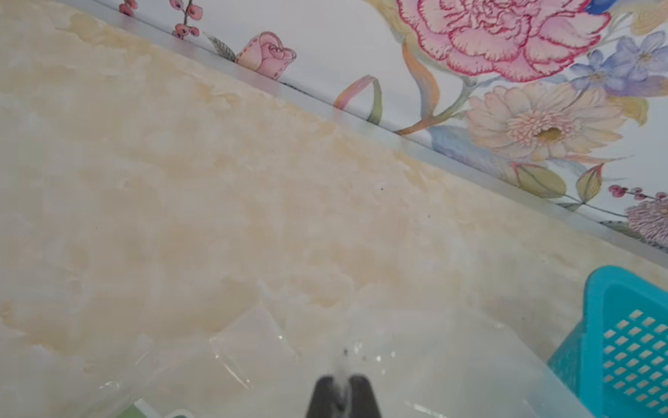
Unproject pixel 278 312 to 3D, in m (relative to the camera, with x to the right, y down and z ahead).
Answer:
(-0.040, 0.067, 0.380)

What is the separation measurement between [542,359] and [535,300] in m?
0.049

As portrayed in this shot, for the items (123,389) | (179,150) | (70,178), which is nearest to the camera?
(123,389)

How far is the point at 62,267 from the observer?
1.133 feet

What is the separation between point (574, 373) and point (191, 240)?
278 mm

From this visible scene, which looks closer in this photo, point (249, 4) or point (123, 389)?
point (123, 389)

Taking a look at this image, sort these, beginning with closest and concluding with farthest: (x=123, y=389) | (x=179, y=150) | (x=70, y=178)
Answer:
1. (x=123, y=389)
2. (x=70, y=178)
3. (x=179, y=150)

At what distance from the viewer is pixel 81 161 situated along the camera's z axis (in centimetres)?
37.9

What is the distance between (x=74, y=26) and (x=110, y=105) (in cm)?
8.6

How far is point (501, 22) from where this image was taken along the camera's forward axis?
38.2 cm

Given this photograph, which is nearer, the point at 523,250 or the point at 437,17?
the point at 437,17

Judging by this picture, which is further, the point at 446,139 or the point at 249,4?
the point at 446,139

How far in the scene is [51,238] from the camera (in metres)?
0.350

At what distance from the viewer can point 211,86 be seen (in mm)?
444

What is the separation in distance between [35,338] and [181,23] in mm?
279

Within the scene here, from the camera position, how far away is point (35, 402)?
31.3 centimetres

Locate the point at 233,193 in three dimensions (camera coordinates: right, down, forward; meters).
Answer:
(-0.080, -0.015, 0.408)

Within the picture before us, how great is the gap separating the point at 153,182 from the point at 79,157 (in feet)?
0.183

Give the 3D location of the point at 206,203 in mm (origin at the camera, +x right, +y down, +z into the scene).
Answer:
(-99, -7, 397)

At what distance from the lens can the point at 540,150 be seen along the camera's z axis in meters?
0.483

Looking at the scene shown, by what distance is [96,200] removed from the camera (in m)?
0.371

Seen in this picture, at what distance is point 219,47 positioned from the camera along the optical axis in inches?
18.81

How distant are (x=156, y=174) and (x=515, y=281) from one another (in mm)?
320
